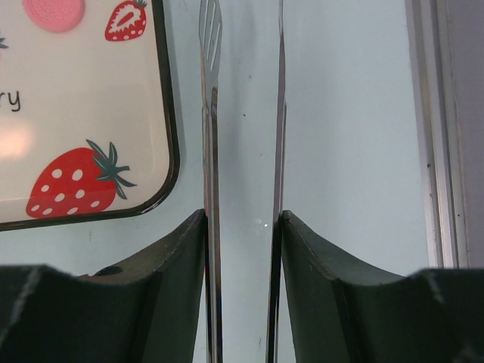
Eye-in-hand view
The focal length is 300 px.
Q: what sideways move puts the gripper in line with the round cookie near (54,15)?
A: Left by 6 in
Q: Determine whether the strawberry tray near (89,147) is within 10 in of the end-effector fingertips. (yes/no)
A: Yes
Q: Quick check: fingertips to the round cookie near (54,15), along the approach axis, how far?
A: 7 in
